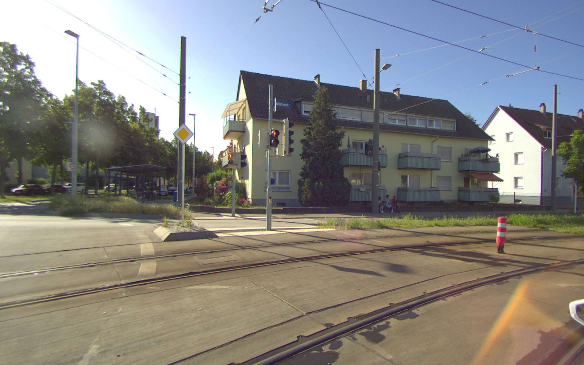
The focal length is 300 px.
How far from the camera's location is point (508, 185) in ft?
120

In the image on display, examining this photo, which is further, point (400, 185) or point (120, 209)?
point (400, 185)

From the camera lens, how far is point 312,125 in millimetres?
20599

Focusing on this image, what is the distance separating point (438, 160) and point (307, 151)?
1566 centimetres

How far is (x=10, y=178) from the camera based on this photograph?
52.3 meters

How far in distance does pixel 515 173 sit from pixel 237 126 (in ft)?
109

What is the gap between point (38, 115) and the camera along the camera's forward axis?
3148 cm

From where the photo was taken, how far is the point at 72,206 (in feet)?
44.5

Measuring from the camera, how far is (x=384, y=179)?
2695 centimetres

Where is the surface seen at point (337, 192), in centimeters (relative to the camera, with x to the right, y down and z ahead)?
(281, 48, 1960)

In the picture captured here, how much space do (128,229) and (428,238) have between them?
27.3ft

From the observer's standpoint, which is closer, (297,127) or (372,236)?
(372,236)

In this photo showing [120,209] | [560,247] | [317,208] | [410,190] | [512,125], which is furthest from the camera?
[512,125]

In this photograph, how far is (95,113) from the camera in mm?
34721

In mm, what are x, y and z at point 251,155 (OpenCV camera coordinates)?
(-3252, -2108, 22861)

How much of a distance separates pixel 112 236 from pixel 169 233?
128 centimetres

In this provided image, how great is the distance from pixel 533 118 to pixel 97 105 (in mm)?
53766

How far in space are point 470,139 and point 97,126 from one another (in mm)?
40659

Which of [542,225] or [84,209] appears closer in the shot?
[542,225]

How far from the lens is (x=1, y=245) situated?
603 cm

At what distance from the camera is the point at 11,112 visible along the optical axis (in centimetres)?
2583

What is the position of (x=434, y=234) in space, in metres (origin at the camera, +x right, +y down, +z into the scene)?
(4.26, 1.46, 9.11)

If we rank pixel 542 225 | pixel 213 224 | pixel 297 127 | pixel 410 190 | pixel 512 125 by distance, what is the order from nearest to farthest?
pixel 213 224 < pixel 542 225 < pixel 297 127 < pixel 410 190 < pixel 512 125
